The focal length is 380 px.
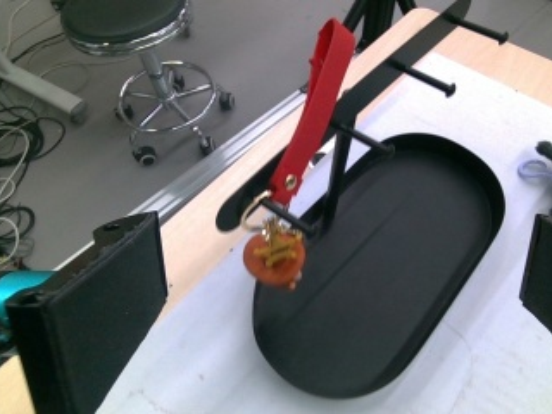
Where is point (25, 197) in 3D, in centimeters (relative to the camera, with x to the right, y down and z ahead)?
(-78.5, -3.0, 123.4)

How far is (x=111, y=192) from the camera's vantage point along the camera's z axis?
4.001ft

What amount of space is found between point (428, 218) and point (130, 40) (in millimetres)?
820

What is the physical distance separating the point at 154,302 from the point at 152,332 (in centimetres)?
28.7

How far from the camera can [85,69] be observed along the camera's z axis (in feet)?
4.985

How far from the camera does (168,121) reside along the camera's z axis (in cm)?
129.9

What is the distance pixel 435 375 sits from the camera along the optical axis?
1.011 feet

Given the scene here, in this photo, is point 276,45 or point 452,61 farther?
point 276,45

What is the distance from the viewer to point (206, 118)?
4.387 feet

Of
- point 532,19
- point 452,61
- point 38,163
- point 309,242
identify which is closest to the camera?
point 309,242

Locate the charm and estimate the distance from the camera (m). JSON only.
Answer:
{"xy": [275, 254], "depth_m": 0.245}

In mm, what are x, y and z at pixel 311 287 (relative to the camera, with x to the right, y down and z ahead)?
(34, 76, 356)

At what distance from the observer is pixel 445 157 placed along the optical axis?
412 mm

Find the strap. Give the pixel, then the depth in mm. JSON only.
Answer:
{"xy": [314, 104], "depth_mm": 181}

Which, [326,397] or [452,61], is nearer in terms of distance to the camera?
[326,397]

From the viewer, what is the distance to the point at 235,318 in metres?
0.349

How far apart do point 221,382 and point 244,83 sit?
1.253 meters

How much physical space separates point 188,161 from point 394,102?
0.898 meters

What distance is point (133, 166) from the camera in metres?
1.262
